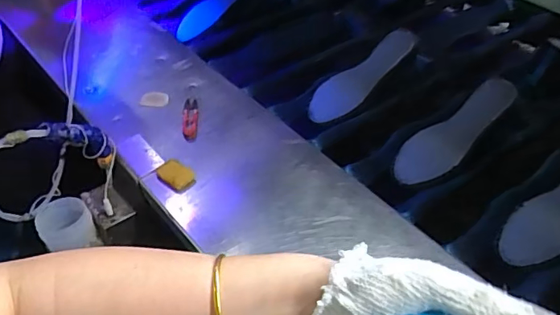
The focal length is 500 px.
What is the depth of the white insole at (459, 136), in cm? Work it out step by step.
Endpoints: (396, 179), (516, 89)
Physical span ≈ 23.5 cm
Apparent span = √((516 − 396)² + (179 − 89)²) = 150 px
Depth = focal length × physical span ÷ apparent span = 500 × 23.5 ÷ 150 = 78.3 cm
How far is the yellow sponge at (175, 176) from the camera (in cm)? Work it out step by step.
Endpoints: (162, 164), (191, 186)
Physical span ≈ 5.1 cm
Apparent span = √((191 − 162)² + (186 − 164)²) = 36 px
Depth = focal length × physical span ÷ apparent span = 500 × 5.1 ÷ 36 = 70.8 cm
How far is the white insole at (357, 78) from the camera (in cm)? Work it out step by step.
Endpoints: (309, 117), (417, 37)
Physical span ≈ 23.9 cm
Apparent span = √((417 − 309)² + (117 − 37)²) = 134 px
Depth = focal length × physical span ÷ apparent span = 500 × 23.9 ÷ 134 = 89.2 cm
